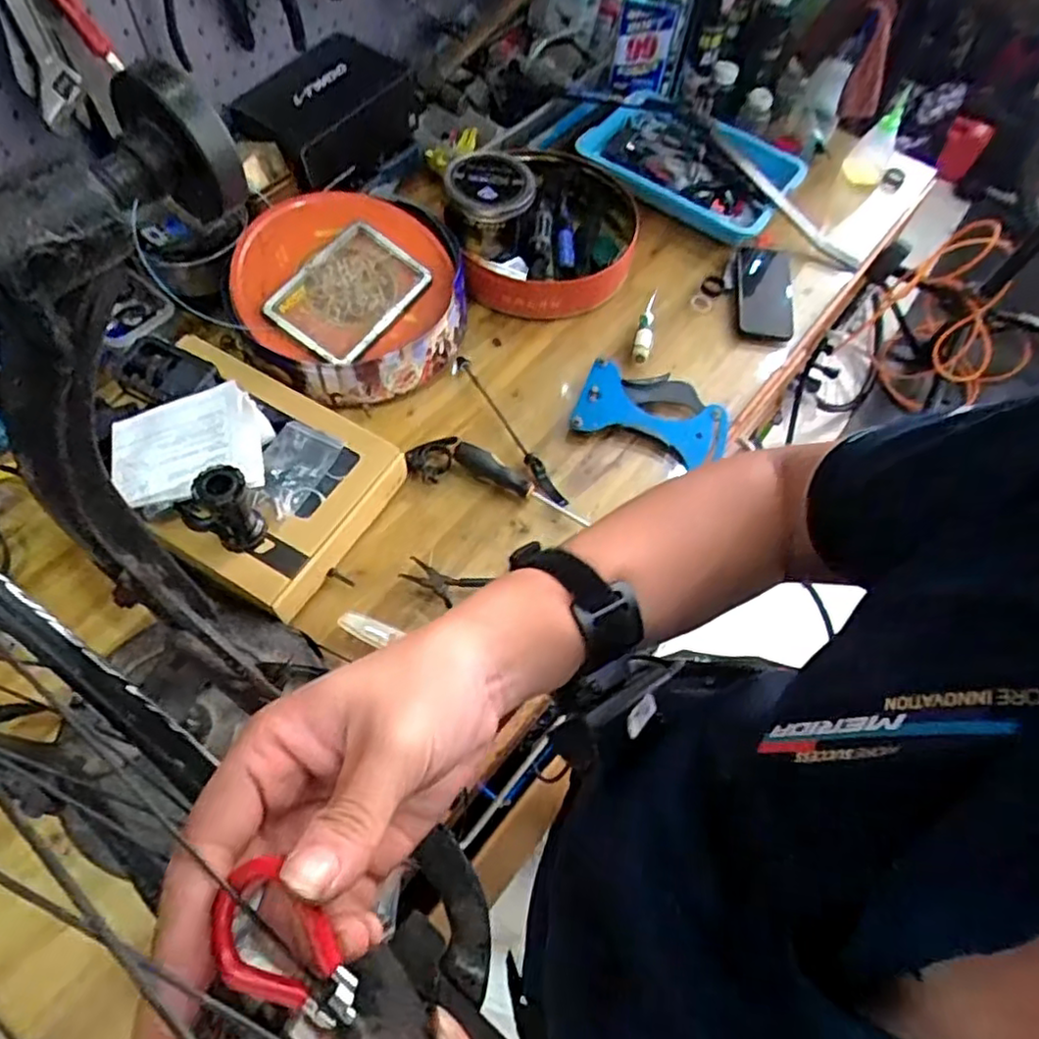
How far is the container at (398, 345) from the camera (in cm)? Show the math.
Opposite edges: (230, 299), (466, 299)
Physical size ~ 29.6 cm
Size in the image = 466 - 230 = 236 px
Focal length ~ 670 px
Distance from the camera = focal length * physical size / size in the image = 670 * 29.6 / 236 = 84.0 cm
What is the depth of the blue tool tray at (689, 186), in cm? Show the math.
Opposite edges: (586, 130), (768, 224)
Physical size ~ 32.8 cm
Size in the image = sqrt((768 - 586)**2 + (224 - 130)**2) = 205 px
Distance from the camera = focal length * physical size / size in the image = 670 * 32.8 / 205 = 107.2 cm
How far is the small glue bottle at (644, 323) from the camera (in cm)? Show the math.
Opposite edges: (655, 291), (637, 363)
Physical size ~ 10.4 cm
Size in the image = sqrt((655 - 637)**2 + (363 - 291)**2) = 74 px
Distance from the camera = focal length * physical size / size in the image = 670 * 10.4 / 74 = 94.2 cm
